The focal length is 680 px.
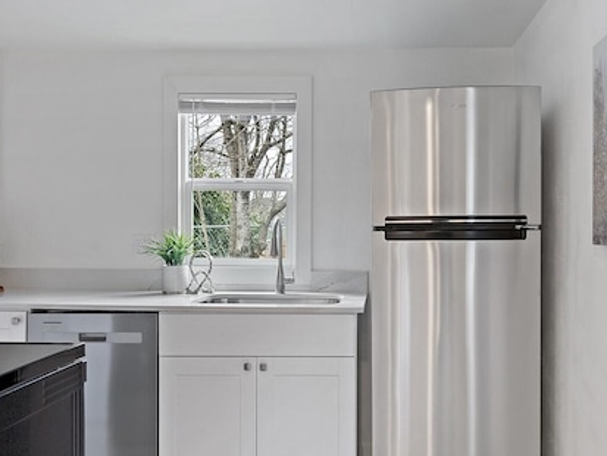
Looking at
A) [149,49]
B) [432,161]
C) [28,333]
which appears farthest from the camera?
[149,49]

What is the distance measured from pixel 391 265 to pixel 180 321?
39.2 inches

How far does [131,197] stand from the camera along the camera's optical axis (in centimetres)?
380

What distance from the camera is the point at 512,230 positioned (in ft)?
8.38

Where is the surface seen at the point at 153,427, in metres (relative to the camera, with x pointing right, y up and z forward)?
(-0.65, -0.87, 3.04)

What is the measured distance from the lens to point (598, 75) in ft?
6.56

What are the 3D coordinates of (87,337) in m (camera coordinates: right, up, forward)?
(-0.94, -0.48, 3.09)

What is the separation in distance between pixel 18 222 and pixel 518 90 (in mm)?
2743

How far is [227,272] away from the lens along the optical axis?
3.74m

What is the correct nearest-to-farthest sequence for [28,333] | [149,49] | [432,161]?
[432,161] < [28,333] < [149,49]

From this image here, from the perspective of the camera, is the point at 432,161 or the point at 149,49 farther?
the point at 149,49

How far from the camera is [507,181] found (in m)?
2.56

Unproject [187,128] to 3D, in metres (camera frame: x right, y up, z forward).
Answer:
(-0.63, 0.54, 3.84)

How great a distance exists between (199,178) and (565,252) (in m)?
2.09

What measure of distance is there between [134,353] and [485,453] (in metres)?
1.56

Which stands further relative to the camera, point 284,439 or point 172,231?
point 172,231

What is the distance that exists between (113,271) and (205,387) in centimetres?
108

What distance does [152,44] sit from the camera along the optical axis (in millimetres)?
3633

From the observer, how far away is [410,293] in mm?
2629

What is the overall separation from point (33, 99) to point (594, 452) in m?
3.29

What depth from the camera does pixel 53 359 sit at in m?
1.55

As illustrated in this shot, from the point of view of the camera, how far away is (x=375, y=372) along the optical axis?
271cm
